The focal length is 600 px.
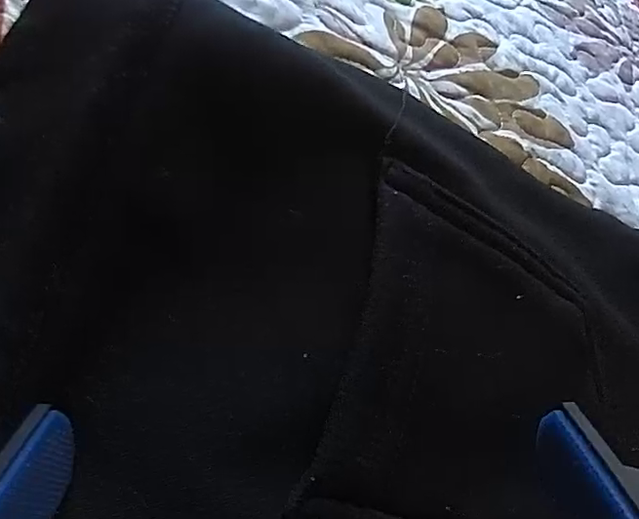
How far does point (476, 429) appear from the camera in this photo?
0.15m

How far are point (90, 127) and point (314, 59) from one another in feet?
0.21

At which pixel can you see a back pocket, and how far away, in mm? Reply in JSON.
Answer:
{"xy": [453, 358], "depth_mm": 149}

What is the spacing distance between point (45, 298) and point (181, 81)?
59 millimetres

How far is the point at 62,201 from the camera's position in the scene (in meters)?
0.12

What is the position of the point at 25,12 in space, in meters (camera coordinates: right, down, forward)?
(-0.069, -0.058, 0.120)

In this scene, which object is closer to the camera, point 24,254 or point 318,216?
point 24,254

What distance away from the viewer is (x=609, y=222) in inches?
8.87

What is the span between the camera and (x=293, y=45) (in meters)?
0.15

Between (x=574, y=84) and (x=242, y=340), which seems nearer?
(x=242, y=340)

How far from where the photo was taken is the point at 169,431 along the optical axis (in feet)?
0.38

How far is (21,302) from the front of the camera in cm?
11.0

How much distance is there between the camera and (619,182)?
28.3 cm

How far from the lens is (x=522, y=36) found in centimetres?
31.2

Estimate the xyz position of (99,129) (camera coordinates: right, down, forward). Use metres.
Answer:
(-0.048, -0.028, 0.122)

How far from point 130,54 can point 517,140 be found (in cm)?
18.7

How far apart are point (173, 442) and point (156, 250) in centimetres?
4.1

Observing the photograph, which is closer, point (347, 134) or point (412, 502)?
point (412, 502)
